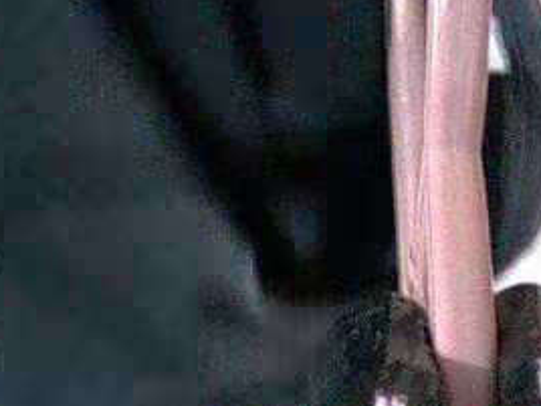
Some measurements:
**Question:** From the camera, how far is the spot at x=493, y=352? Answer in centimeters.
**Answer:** Approximately 7.4 centimeters.

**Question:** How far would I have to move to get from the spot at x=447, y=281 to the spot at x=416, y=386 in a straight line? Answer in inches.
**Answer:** About 0.5 inches apart.

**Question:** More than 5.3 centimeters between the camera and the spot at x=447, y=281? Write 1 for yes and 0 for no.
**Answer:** 1

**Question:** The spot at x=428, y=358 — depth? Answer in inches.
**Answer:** Roughly 2.8 inches from the viewpoint.

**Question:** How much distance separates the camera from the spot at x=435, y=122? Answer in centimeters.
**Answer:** It's roughly 8.5 centimeters from the lens.

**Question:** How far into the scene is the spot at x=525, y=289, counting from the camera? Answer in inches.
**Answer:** 3.1 inches or so.

